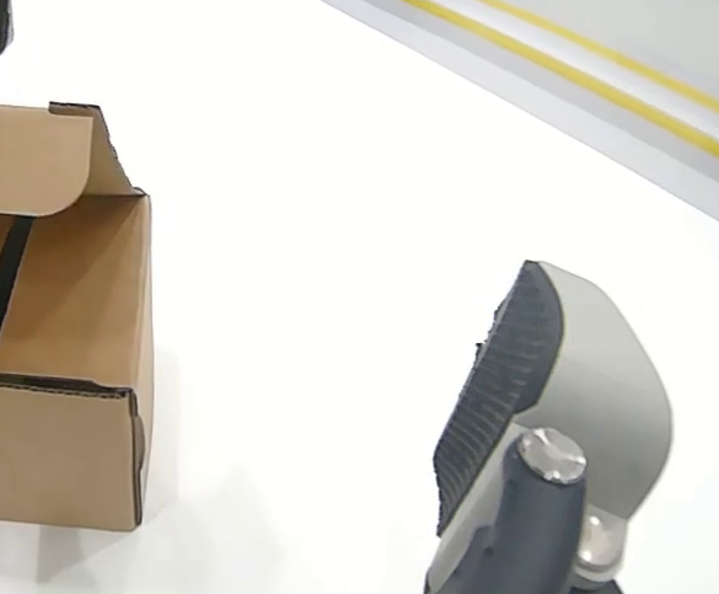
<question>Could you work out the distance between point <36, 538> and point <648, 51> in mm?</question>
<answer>~2272 mm</answer>
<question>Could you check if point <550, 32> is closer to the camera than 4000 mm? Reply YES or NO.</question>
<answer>YES</answer>
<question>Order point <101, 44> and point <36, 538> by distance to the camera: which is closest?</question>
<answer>point <36, 538></answer>
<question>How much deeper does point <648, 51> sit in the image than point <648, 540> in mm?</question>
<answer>~1803 mm</answer>
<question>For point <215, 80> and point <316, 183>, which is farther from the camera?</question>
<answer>point <215, 80></answer>
